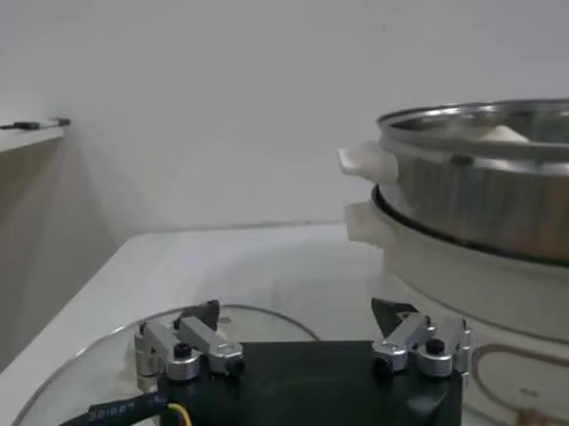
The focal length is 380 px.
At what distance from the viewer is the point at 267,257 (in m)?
0.592

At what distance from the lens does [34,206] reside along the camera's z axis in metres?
0.708

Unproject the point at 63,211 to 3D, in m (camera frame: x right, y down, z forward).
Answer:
(-0.421, -0.003, 0.712)

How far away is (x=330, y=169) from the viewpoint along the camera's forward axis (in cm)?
68.3

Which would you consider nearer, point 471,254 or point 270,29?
point 471,254

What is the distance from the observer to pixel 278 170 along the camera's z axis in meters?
0.685

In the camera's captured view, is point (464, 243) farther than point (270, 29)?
No

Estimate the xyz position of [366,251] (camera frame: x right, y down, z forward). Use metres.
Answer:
(0.127, 0.060, 0.590)

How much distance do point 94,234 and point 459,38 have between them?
0.729 metres

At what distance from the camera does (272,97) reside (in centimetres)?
64.3

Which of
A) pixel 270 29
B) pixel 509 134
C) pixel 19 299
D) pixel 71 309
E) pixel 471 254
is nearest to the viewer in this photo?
pixel 471 254

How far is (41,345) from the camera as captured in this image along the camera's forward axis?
1.378 ft

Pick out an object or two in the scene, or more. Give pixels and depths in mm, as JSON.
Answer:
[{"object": "steamer wall", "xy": [529, 185], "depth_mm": 225}]

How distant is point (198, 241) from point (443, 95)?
18.97 inches

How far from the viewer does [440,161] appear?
0.855 ft

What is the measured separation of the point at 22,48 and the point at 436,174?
69.3 cm

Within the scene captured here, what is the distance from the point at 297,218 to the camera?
0.714 m

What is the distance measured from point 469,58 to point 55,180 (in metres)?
0.751
